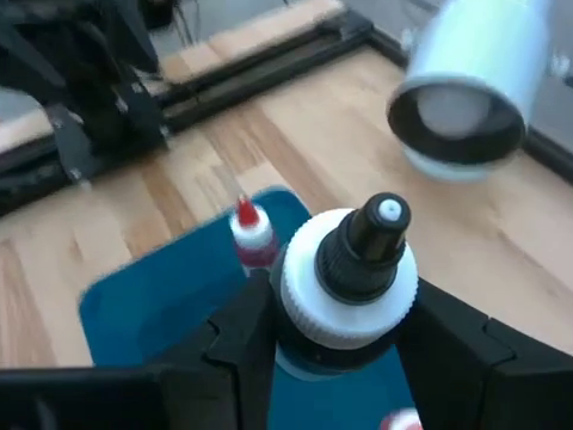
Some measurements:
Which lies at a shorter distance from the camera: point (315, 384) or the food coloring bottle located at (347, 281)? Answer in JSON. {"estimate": "food coloring bottle located at (347, 281)"}
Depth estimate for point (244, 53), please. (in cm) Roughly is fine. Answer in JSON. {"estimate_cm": 55}
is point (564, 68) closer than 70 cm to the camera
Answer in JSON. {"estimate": true}
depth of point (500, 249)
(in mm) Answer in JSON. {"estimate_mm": 343}
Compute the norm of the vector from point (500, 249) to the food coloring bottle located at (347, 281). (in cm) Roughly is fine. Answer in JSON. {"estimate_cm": 33}
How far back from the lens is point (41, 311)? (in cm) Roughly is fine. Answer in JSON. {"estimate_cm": 36}
